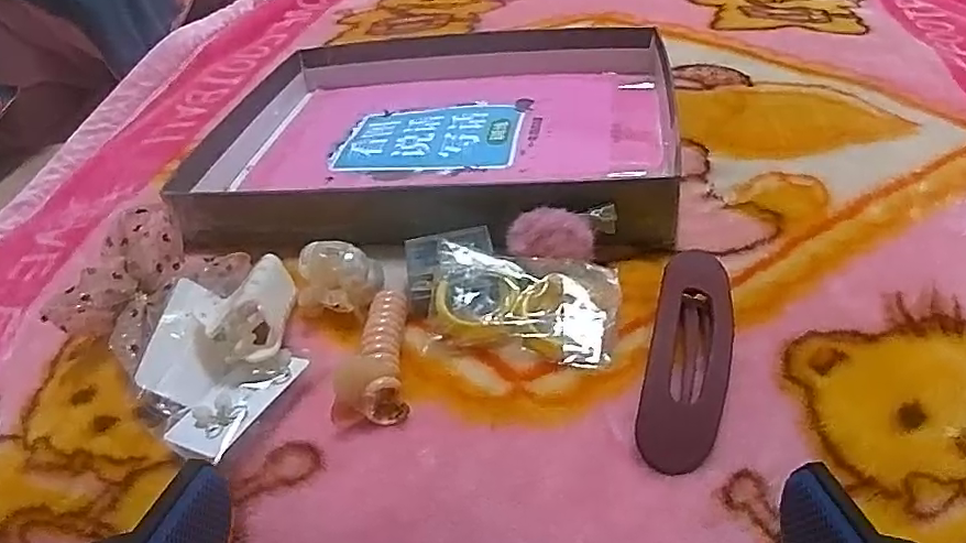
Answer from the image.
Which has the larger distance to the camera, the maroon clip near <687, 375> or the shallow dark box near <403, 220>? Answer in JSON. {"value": "shallow dark box"}
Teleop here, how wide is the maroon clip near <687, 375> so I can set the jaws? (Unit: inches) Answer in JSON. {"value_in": 1.3}
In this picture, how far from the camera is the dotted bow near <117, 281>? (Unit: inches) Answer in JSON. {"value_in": 11.9}
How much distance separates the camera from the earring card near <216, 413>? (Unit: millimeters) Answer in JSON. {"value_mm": 257}
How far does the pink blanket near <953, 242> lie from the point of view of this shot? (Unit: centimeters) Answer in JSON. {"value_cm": 31.5}
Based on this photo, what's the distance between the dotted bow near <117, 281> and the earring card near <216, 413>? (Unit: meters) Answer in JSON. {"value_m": 0.105}
